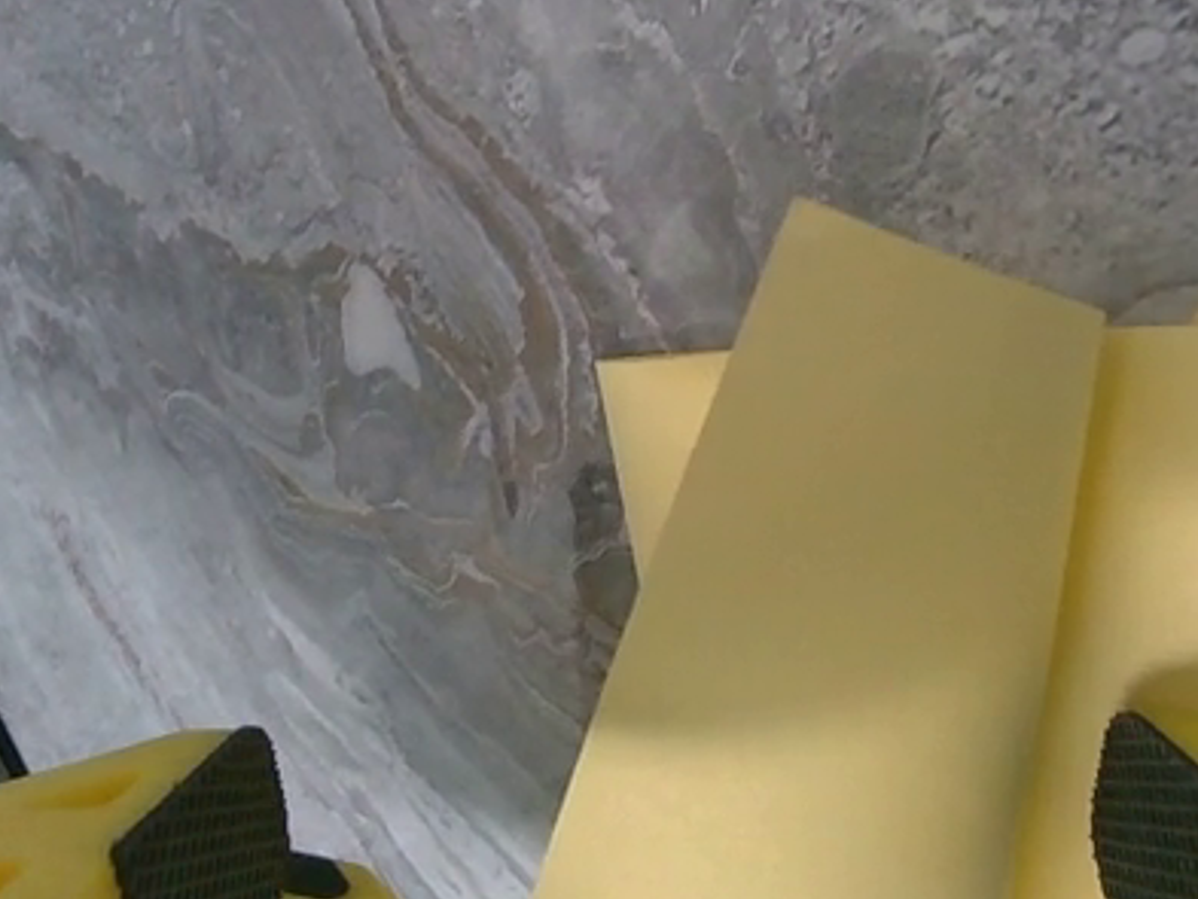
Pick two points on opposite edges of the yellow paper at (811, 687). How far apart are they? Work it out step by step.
Actual size ≈ 3.3 cm
Opposite edges: (633, 625), (1027, 763)
Size in pixels = √((1027 − 633)² + (763 − 625)²) = 417 px
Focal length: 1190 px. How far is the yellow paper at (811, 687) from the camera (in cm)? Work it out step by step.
Depth = focal length × actual size ÷ size in pixels = 1190 × 3.3 ÷ 417 = 9.4 cm
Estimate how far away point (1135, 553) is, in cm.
8.8
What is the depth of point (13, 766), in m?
0.169
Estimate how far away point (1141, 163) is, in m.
0.085
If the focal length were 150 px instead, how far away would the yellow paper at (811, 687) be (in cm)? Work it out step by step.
Depth = focal length × actual size ÷ size in pixels = 150 × 3.3 ÷ 417 = 1.2 cm
